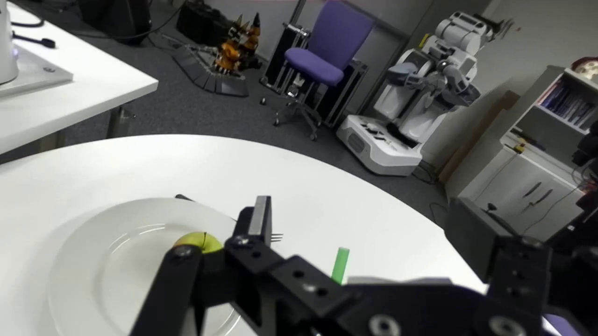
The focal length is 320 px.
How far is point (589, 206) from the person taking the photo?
2031 mm

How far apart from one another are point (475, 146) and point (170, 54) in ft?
9.920

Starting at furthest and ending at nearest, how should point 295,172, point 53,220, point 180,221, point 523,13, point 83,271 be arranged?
1. point 523,13
2. point 295,172
3. point 180,221
4. point 53,220
5. point 83,271

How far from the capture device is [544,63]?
2.968 metres

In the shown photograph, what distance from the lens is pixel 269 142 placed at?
2376 millimetres

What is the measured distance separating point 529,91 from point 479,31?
0.943 meters

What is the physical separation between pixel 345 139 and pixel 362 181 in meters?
2.101

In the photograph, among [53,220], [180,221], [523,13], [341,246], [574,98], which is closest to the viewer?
[53,220]

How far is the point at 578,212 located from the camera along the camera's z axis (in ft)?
8.213

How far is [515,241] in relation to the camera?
0.375 ft

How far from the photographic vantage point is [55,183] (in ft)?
1.443

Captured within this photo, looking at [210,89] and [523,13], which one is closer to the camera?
[210,89]

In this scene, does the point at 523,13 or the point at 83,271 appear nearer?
the point at 83,271

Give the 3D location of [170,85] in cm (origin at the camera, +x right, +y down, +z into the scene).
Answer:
(-92.7, -61.4, 239.3)

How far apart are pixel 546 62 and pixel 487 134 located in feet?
2.688

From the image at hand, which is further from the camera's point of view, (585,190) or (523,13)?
(523,13)

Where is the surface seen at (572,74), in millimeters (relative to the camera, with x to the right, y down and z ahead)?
(2187, -730, 2516)

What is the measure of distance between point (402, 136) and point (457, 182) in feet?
2.442

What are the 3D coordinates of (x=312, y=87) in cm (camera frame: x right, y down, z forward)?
(17.3, -74.4, 296.7)

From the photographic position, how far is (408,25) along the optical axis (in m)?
3.392

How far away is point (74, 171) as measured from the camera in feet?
1.547

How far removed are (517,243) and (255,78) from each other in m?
3.440

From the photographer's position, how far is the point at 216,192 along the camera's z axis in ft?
1.876
